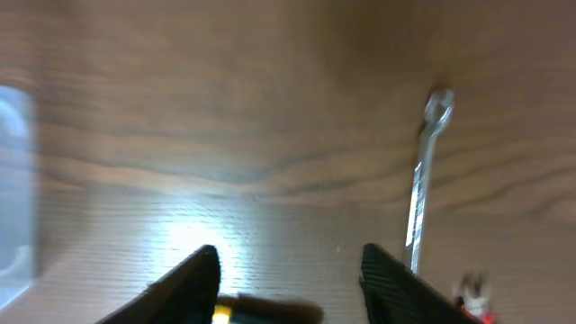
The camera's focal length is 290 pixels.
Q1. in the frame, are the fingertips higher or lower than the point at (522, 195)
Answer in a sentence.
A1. In the frame, the fingertips appear lower than the point at (522, 195).

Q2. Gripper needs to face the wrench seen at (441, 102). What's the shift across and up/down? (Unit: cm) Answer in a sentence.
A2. In the wrist camera view, aligning the jaws with the wrench seen at (441, 102) takes a move of 11.5 centimeters to the right and 2.1 centimeters up.

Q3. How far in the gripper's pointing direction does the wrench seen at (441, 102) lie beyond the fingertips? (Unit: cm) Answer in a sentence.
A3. The along-axis distance from the fingertips to the wrench seen at (441, 102) works out to 14.3 centimeters.

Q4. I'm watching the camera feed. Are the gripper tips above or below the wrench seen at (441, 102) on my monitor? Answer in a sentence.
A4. The gripper tips appear below the wrench seen at (441, 102) in the frame.

